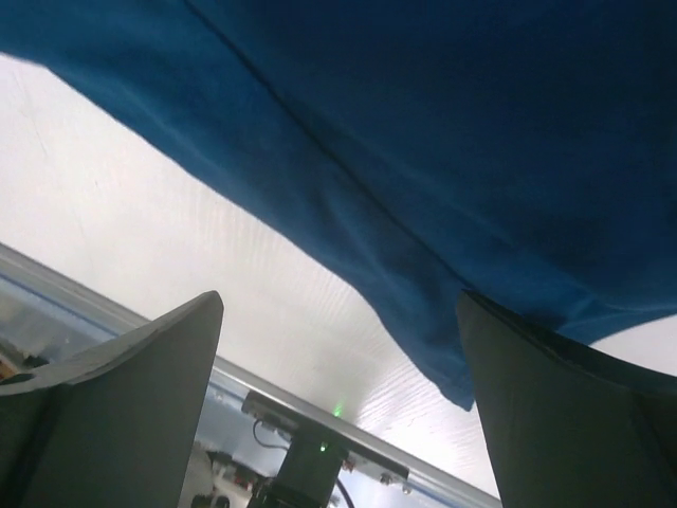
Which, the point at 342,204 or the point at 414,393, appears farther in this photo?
the point at 414,393

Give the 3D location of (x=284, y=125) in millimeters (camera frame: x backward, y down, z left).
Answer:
(-138, -41, 22)

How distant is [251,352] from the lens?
0.374 meters

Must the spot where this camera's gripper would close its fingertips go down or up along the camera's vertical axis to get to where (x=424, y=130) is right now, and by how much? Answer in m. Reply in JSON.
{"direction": "up", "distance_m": 0.052}

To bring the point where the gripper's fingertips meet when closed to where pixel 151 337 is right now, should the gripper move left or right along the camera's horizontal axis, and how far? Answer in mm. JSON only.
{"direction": "left", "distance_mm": 46}

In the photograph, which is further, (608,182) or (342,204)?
(342,204)

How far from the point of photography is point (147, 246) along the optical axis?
292 millimetres

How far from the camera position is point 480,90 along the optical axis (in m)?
0.109

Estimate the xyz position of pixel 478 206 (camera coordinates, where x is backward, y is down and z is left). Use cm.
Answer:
(-12.9, -1.3, -4.1)

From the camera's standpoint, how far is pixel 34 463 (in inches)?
2.39

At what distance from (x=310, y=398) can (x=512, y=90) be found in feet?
1.202

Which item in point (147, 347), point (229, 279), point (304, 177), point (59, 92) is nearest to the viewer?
point (147, 347)

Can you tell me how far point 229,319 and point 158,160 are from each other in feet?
0.520

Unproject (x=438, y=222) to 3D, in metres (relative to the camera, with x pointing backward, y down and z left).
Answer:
(-0.140, -0.008, -0.030)

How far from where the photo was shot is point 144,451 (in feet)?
0.298

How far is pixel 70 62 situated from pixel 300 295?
167 mm

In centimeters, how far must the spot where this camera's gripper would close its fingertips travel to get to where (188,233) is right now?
14.9

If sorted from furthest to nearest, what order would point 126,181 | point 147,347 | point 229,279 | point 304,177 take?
1. point 229,279
2. point 126,181
3. point 304,177
4. point 147,347

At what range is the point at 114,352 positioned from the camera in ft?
0.288

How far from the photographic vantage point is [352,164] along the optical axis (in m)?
0.142

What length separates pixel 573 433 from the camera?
0.077 meters

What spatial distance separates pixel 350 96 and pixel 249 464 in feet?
2.914

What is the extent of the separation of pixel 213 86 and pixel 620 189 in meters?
0.128

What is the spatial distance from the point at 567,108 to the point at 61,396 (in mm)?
126

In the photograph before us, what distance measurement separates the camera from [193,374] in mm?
120

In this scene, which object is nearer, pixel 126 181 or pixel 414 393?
pixel 126 181

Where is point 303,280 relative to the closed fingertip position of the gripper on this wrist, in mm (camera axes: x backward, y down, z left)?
(-101, 3, 26)
